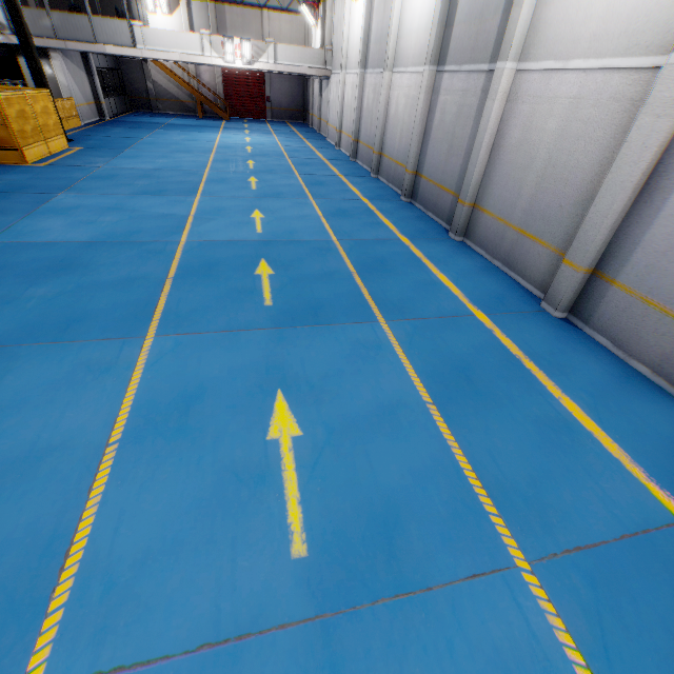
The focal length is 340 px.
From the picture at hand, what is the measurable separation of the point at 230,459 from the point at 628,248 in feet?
22.7

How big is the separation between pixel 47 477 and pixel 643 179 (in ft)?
29.1

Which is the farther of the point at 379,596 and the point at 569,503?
the point at 569,503

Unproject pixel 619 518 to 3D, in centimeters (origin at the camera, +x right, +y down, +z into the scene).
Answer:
(298, 191, 355)

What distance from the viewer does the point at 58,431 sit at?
3.86 metres

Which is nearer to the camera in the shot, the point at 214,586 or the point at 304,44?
the point at 214,586

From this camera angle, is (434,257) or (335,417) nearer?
(335,417)

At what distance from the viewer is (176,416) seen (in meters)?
4.15

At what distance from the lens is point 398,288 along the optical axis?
7.30m

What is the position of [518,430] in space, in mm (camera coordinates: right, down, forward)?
(2371, 1216, 4398)

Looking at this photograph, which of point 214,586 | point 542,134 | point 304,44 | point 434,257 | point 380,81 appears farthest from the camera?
point 304,44

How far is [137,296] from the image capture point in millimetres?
6227

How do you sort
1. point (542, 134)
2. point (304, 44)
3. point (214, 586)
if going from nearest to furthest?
point (214, 586) < point (542, 134) < point (304, 44)

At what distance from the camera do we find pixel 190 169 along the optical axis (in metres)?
14.6

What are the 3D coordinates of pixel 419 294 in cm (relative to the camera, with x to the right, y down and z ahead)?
(175, -91, 715)

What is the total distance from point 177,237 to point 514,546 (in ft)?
29.7

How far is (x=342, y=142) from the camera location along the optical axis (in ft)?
70.6

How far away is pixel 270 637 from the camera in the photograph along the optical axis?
8.46 feet

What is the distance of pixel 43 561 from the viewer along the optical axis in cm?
285

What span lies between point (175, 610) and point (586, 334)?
24.3ft

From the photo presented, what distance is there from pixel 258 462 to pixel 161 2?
1531 inches

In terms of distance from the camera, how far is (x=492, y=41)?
325 inches

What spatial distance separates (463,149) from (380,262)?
15.0 ft
